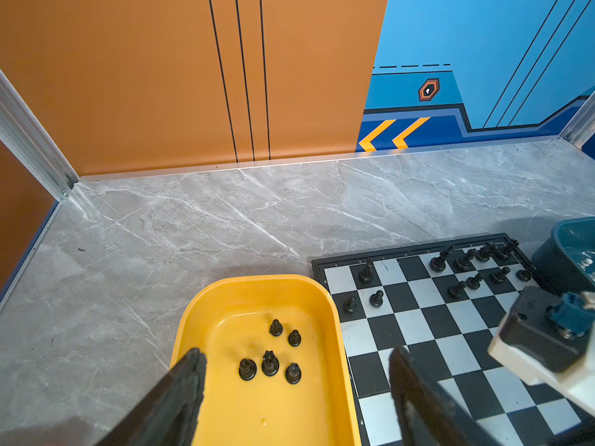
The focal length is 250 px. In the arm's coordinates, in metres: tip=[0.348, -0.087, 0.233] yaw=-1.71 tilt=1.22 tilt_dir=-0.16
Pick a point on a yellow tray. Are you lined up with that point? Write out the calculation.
Yellow tray: at (262, 411)
Where the gripper would land if lowered vertically: (286, 430)
Error right in the image ≈ -0.024 m
Error up in the image ≈ 0.015 m
Image right, in the arm's axes = (cos(yaw), sin(yaw)) = (cos(-1.71), sin(-1.71)) = (-0.139, -0.990)
Image up, in the arm's axes = (-sin(yaw), cos(yaw)) = (0.990, -0.139)
Move = error right × image right + error up × image up = -0.024 × (-0.139, -0.990) + 0.015 × (0.990, -0.139) = (0.018, 0.022) m
Target = tip + move = (0.348, -0.087) + (0.018, 0.022) = (0.366, -0.065) m
Distance to move = √(0.018² + 0.022²) = 0.028 m
Lined up (within 0.02 m)? 0.028 ≥ 0.02, so no
